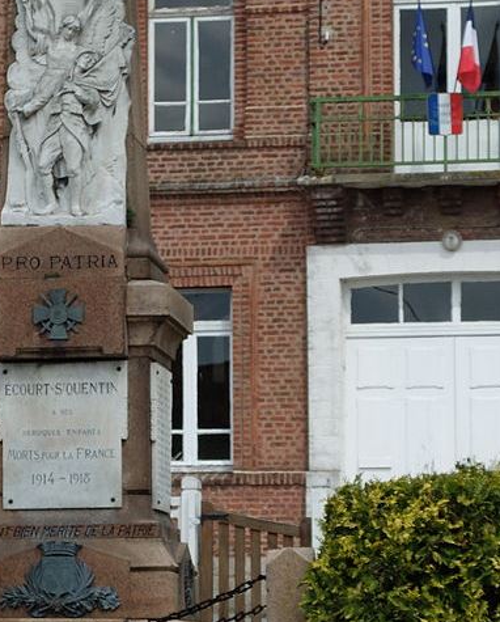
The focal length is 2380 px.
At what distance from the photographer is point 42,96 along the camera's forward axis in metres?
15.2

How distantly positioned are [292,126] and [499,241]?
2.62 meters

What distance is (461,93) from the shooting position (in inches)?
986

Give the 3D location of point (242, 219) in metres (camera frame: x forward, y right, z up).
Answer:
(25.91, -0.08, 1.00)

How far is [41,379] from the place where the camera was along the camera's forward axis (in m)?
14.7

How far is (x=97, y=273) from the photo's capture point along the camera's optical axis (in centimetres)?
1471

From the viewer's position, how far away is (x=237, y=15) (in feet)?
86.2

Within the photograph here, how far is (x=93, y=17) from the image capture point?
15.3 metres

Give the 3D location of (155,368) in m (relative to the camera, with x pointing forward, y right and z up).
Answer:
(14.82, -0.59, -0.36)

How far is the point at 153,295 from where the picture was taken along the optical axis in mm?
14615

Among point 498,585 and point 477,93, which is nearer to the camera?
point 498,585

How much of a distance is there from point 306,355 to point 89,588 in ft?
37.6

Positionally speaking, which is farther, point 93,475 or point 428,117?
point 428,117

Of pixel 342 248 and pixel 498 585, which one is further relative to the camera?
pixel 342 248

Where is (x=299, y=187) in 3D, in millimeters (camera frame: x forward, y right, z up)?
(25701, 529, 1327)

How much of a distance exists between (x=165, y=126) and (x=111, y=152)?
11288 mm

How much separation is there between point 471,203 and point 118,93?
10477 mm

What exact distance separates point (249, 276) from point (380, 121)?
2.19m

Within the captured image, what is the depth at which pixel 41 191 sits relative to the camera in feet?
49.2

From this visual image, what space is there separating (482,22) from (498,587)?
44.5ft

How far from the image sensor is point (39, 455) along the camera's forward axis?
14.7m
